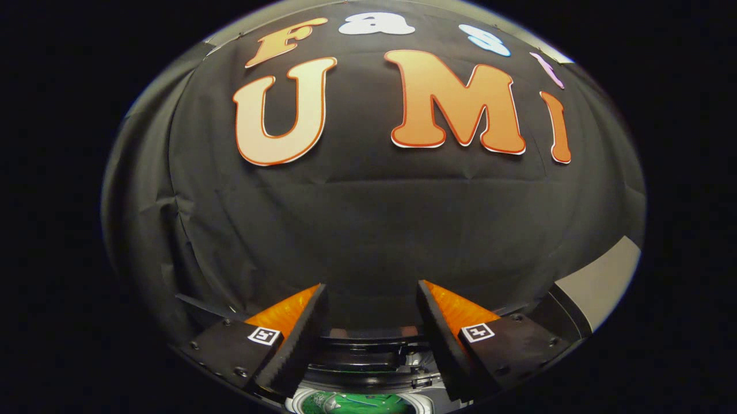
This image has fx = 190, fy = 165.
How far apart are the black cloth wall at (x=368, y=219) and the point at (x=336, y=233) in real space, point to point, in centimetres?
8.6

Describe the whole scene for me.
A fisheye view looks past an open two-fingered gripper with orange and black fingers and small square markers. Ahead is a dark cloth backdrop with large decorative letters fixed to it in two rows. The corners of the picture are black, and something green shows at the bottom edge.

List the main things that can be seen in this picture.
Cutout letters, black cloth, gripper fingers, square markers

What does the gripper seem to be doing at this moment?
Nothing yet; it's open and empty

What depth would a depth sensor at the camera report for the black cloth wall at (x=368, y=219), in centimetres?
41.7

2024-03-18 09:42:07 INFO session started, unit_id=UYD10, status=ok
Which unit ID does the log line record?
UYD10

